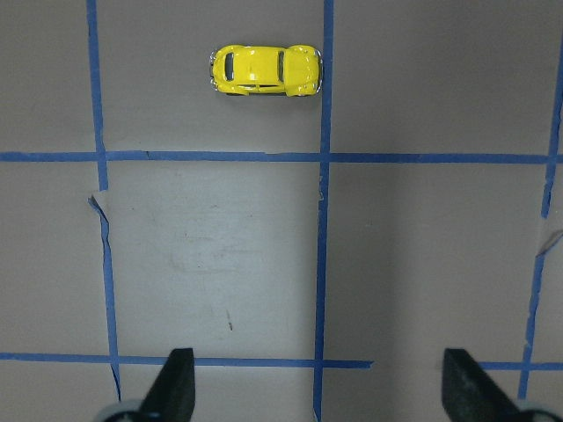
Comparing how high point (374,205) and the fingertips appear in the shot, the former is higher.
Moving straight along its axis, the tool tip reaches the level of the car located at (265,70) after 25.4 cm.
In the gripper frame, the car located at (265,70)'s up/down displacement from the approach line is 16.7 cm up.
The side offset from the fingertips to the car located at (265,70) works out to 3.3 cm to the left.
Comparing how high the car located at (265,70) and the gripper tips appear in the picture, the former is higher.
